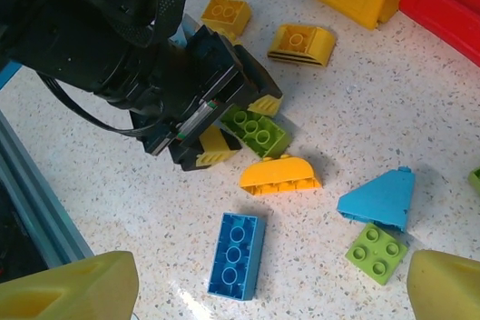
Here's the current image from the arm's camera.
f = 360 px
Does a tool sliding straight from the blue wedge near (380, 198) to the blue brick near (236, 255) move toward the image's left edge?
(A) no
(B) yes
(B) yes
If one arm comes in from the left edge of the photo and another from the right, which arm is nearer to the red bin near (465, 29), right or left?
(A) left
(B) right
(B) right
Pulling the blue wedge near (380, 198) toward the side edge of the photo it's farthest from: right or left?
(A) left
(B) right
(A) left
